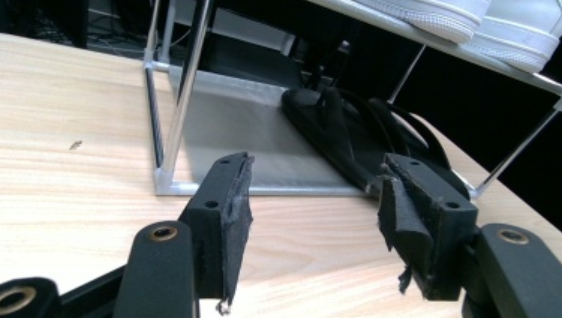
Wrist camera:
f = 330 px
measured depth of point (361, 138)	44cm.
deeper of point (138, 15) and point (147, 110)	Point (138, 15).
point (450, 222)-to-point (245, 51) depth gap	128cm.
depth reading for point (396, 144)	44cm.
point (513, 278) distance to camera	5cm.
